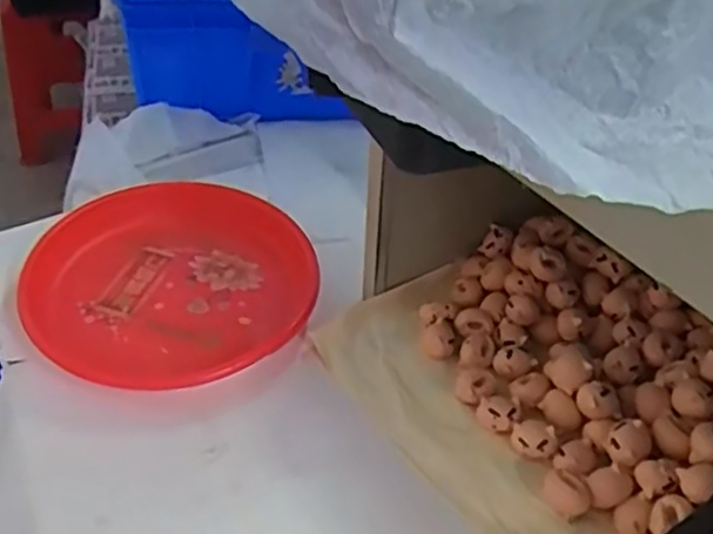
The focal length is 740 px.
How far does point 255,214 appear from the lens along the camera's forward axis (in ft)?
2.223

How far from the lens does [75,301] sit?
600mm

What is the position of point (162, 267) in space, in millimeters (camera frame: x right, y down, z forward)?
(-171, 0, 648)

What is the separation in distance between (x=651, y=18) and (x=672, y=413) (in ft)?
1.092

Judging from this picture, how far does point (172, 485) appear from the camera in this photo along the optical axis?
0.485m

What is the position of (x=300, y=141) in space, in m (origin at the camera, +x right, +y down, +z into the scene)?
(-0.062, -0.139, 0.815)

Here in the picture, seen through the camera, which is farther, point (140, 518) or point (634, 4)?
point (140, 518)

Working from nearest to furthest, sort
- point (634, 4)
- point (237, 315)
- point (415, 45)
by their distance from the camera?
point (415, 45) → point (634, 4) → point (237, 315)

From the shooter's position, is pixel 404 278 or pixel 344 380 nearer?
pixel 344 380

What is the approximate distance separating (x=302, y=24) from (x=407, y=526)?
0.355m

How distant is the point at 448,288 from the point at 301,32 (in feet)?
1.403

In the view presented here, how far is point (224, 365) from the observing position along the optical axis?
1.817ft

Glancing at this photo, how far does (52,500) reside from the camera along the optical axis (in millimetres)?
481

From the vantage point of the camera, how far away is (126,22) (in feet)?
2.651

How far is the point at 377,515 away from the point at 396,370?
117 mm

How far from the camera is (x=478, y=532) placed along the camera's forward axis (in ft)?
1.548

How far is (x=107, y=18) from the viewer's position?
1043 millimetres

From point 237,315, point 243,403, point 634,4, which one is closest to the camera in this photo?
point 634,4

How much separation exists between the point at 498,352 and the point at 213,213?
0.297 metres

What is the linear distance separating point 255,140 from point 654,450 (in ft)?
1.729

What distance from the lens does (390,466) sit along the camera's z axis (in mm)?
502

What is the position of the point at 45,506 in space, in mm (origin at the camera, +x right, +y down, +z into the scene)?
(-205, 158, 480)

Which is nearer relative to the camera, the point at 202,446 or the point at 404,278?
the point at 202,446
